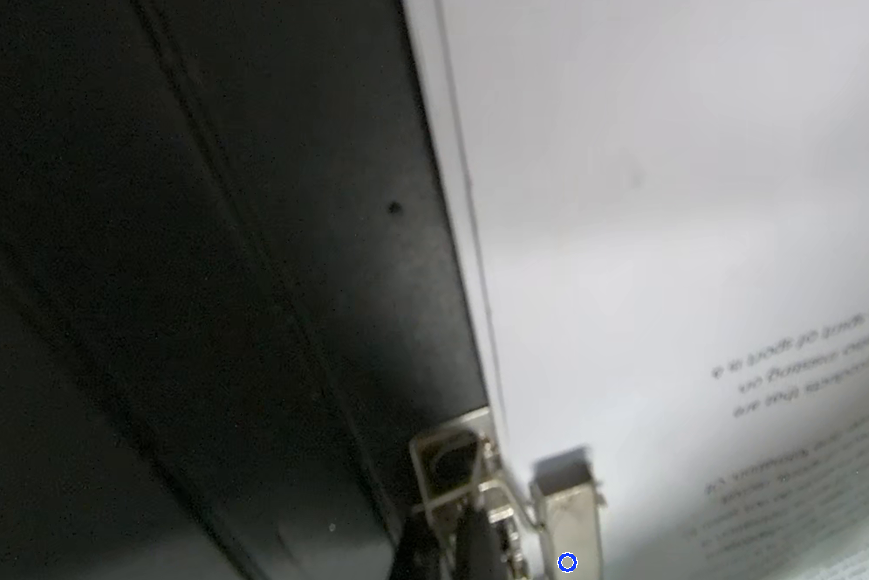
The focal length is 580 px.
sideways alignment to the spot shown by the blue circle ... 2cm to the right
